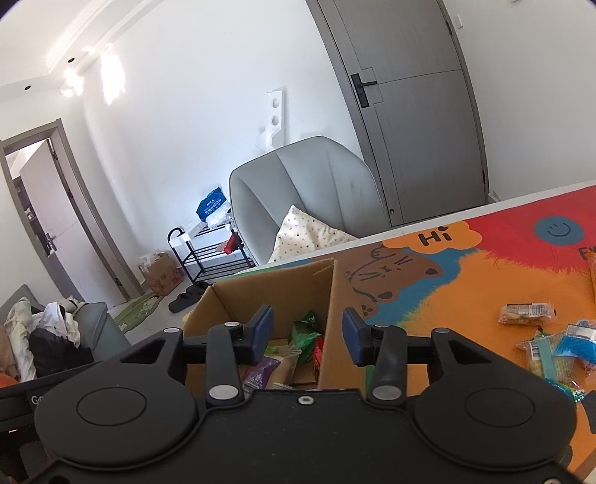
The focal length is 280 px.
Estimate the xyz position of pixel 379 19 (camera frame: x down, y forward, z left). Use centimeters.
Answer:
(-143.5, 128.8, -46.2)

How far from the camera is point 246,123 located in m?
1.76

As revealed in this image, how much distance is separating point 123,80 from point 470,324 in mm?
2635

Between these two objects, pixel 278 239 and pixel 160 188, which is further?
pixel 160 188

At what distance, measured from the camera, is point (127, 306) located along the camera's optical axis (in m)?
2.40

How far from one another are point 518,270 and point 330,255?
1.016ft

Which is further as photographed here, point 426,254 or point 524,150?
point 524,150

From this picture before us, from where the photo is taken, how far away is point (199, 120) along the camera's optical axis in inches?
70.24

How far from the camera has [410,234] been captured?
1.487 ft

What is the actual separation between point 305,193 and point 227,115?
4.087 feet

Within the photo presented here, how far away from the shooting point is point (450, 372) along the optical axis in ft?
0.20

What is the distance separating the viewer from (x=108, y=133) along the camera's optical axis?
74.16 inches

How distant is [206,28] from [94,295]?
2.94 meters

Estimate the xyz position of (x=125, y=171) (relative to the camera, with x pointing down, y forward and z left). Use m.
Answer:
(-0.668, 2.057, 1.628)

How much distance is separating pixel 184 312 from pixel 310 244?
1.52 meters

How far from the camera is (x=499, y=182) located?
1496 mm

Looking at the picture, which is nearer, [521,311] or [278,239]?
[521,311]

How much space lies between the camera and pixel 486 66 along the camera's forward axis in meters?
1.08

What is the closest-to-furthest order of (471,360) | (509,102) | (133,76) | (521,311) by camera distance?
(471,360)
(521,311)
(509,102)
(133,76)

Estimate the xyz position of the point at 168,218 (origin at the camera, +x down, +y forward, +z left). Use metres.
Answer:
(-0.241, 2.241, 1.220)

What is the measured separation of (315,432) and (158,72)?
2369 mm

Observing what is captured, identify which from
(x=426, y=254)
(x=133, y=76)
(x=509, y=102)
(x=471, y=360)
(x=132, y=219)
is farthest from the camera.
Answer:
(x=132, y=219)

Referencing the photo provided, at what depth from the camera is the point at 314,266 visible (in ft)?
0.91
